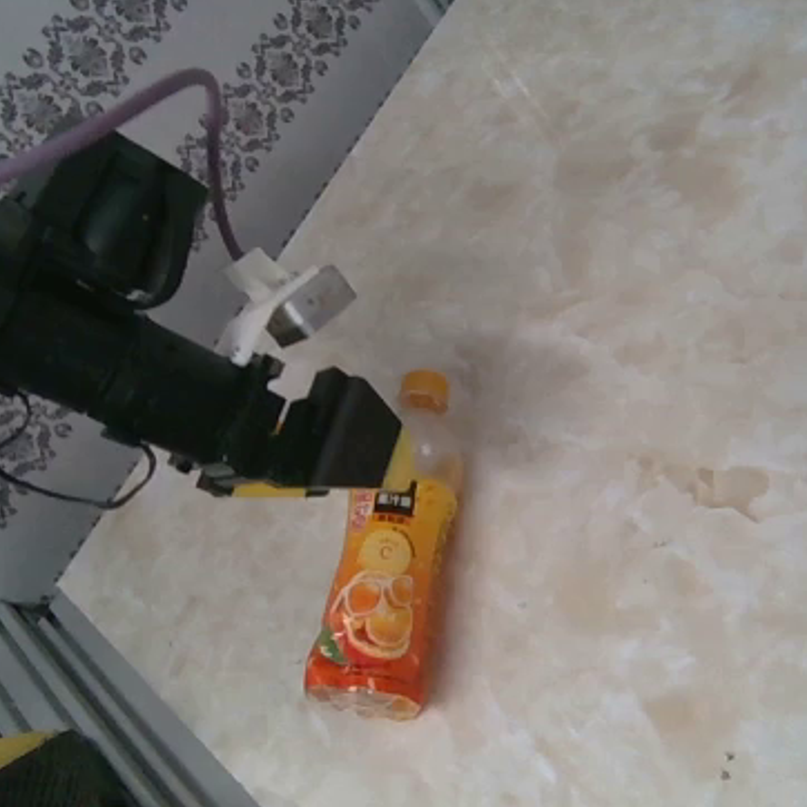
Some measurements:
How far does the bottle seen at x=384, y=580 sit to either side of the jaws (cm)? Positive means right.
-7.0

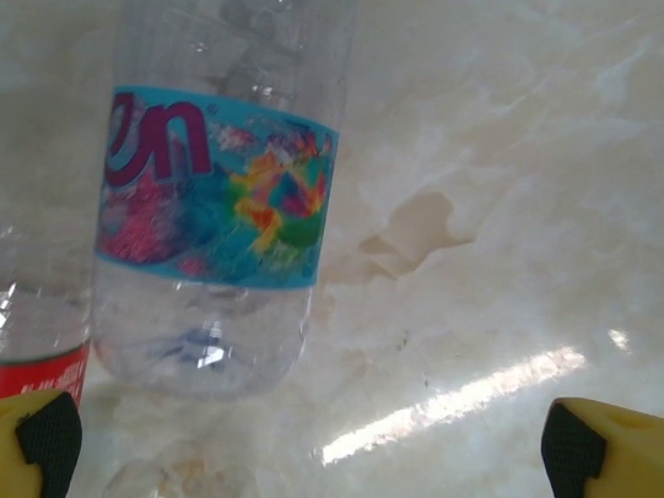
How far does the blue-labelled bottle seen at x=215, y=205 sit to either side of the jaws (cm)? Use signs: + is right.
-2.4

